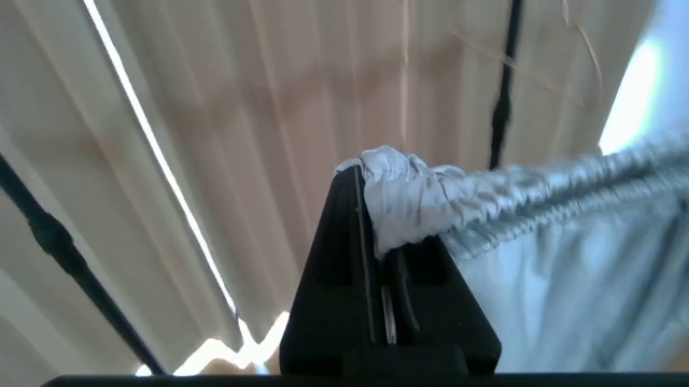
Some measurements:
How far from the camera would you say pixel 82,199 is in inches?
28.7 in
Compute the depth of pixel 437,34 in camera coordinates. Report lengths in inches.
31.8 in
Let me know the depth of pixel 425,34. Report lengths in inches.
31.4 in
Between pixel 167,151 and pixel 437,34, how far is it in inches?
25.8 in
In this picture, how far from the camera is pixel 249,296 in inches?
40.0 in
